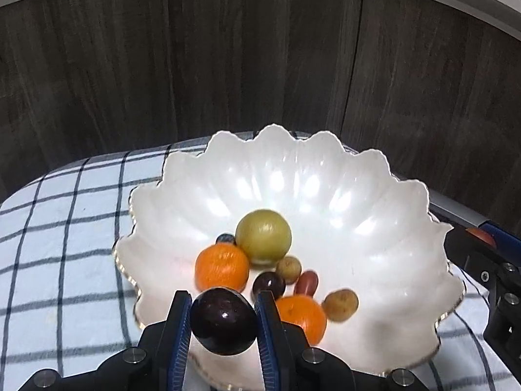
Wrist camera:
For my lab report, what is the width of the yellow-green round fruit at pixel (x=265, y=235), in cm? approx. 4.4 centimeters
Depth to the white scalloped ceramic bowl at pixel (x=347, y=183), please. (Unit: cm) approx. 30.9 centimeters
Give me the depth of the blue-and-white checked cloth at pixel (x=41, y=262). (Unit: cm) approx. 27.6 centimeters
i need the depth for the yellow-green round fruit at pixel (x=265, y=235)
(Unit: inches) approx. 9.5 inches
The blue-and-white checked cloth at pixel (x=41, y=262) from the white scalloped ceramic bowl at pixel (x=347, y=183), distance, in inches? approx. 13.5 inches
